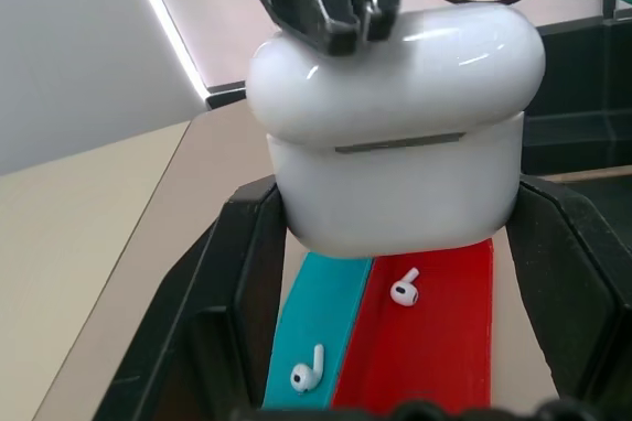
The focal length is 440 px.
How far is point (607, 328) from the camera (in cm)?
6.0
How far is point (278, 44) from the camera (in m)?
0.07
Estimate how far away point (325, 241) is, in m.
0.09
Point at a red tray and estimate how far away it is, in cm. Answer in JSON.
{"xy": [410, 370], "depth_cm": 24.9}
